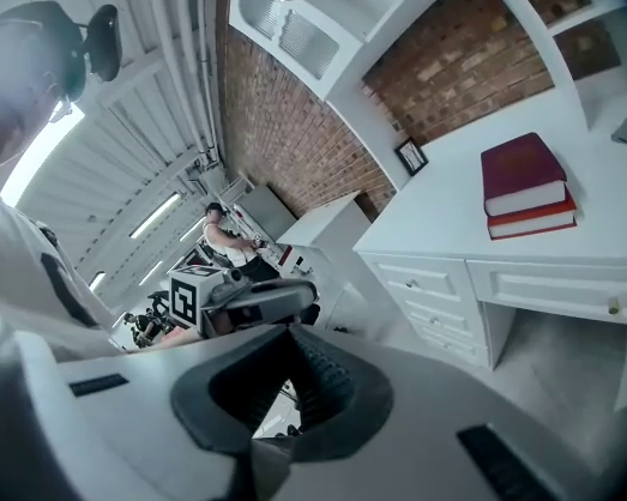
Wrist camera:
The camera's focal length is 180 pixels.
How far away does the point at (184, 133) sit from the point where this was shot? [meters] 2.03 m
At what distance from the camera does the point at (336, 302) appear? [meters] 1.78 m
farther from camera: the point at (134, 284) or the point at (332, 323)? The point at (134, 284)
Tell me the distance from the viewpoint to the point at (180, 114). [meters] 1.65 m
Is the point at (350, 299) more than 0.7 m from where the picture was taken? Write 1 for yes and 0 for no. 1
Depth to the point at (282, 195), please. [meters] 2.62 m
